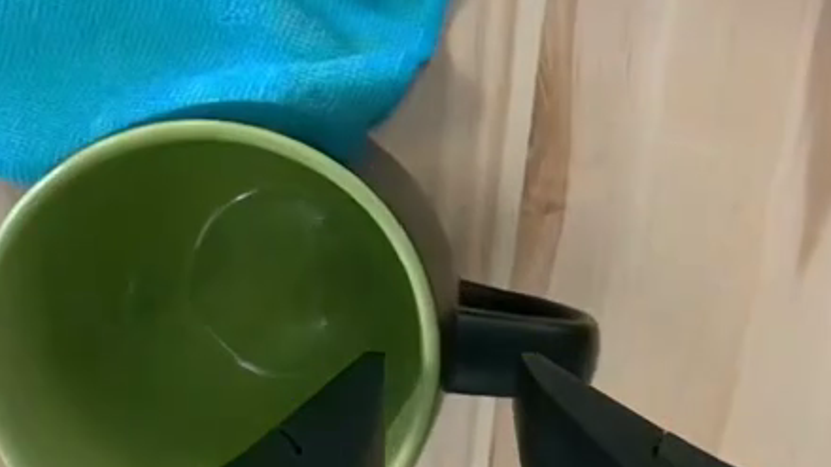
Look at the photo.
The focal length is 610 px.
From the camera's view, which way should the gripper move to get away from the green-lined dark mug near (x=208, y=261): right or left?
right
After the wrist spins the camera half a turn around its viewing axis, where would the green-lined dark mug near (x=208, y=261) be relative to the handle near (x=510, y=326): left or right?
right
